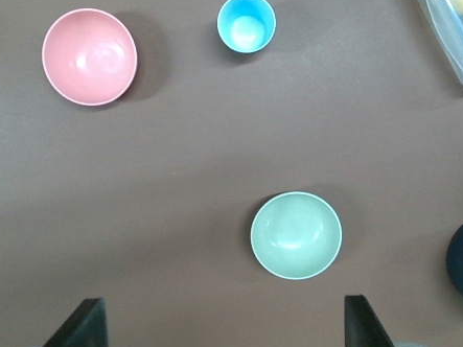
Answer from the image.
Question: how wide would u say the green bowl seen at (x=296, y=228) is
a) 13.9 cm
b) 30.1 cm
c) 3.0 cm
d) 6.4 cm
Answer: a)

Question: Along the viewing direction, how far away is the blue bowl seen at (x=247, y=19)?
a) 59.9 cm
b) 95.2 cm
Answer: a)

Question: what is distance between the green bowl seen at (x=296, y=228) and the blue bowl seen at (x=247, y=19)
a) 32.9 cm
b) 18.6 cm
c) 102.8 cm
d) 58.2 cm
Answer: a)

